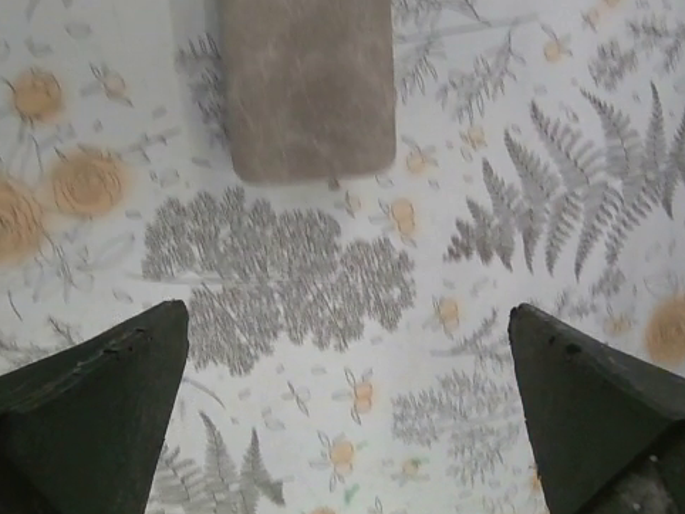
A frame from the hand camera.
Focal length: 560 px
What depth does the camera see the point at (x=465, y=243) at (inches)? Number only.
11.1
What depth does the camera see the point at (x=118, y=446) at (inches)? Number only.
4.2
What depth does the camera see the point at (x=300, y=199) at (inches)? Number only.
10.1
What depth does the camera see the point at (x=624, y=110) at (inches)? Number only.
11.2
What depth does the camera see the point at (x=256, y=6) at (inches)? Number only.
8.0
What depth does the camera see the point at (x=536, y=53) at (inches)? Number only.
10.5
